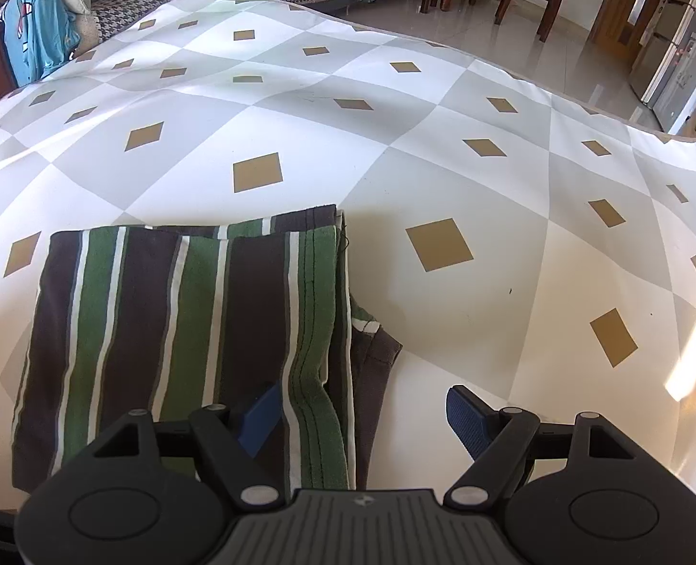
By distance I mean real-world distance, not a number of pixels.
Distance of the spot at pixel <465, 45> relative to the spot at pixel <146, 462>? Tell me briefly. My estimate is 200.4 centimetres.
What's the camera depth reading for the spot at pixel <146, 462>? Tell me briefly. It's roughly 5.8 centimetres from the lens.
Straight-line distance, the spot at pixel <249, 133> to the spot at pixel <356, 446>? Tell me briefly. My estimate is 30.8 centimetres.
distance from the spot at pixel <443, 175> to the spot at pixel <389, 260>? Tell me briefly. Best guess: 11.8 centimetres.
